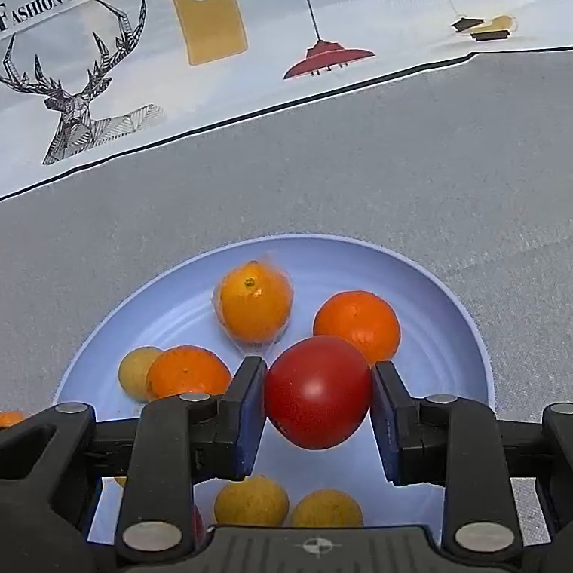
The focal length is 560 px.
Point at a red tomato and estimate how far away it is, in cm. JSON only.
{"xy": [318, 387], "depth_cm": 12.9}
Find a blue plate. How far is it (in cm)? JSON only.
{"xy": [444, 356], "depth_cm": 23.0}
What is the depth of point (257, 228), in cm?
33.9
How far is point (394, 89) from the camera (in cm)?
41.8
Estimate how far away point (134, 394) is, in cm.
24.9
